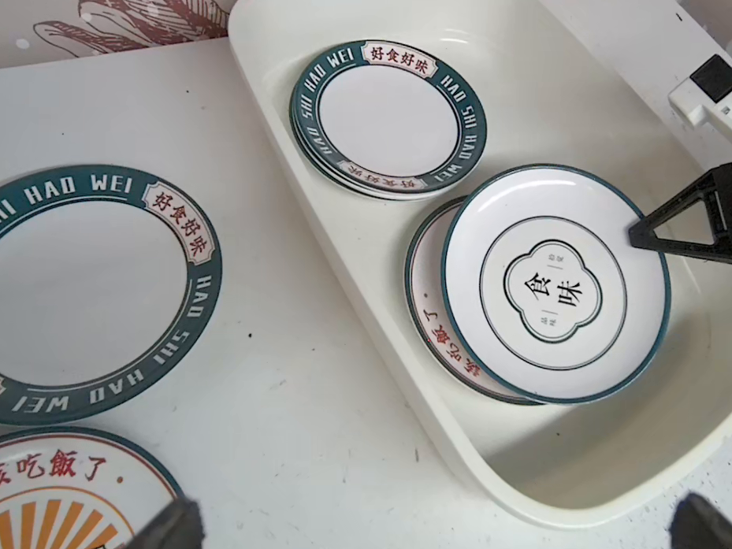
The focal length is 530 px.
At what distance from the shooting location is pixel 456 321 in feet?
1.328

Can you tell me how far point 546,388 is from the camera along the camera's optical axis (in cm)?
38.9

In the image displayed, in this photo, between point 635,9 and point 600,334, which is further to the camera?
point 635,9

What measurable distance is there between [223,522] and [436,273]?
0.701ft

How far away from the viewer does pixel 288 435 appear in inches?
14.86

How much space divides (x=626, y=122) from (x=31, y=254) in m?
0.498

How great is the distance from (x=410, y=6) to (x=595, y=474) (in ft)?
1.441

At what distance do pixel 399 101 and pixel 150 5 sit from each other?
0.806ft

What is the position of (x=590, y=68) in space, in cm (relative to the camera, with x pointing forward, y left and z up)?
(48.6, -22.3, 19.1)

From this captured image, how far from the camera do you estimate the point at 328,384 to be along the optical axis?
1.301ft

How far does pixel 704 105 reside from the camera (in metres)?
0.364

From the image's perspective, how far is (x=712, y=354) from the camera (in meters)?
0.424

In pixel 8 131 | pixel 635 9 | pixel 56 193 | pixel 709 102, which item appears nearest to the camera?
pixel 709 102

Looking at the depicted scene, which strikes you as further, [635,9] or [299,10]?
[635,9]

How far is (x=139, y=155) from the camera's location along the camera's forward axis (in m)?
0.460

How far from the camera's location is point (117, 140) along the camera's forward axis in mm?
463

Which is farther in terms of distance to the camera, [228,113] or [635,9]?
[635,9]

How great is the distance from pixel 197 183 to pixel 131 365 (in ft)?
0.488

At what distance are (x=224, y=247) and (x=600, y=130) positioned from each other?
36.5cm

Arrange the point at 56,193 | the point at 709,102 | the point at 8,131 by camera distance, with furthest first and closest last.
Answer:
the point at 8,131
the point at 56,193
the point at 709,102

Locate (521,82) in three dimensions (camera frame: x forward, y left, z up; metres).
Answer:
(0.551, -0.172, 0.198)

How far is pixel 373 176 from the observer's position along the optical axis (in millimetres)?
458

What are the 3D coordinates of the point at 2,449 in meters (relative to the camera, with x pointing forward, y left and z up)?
(0.339, 0.200, -0.089)
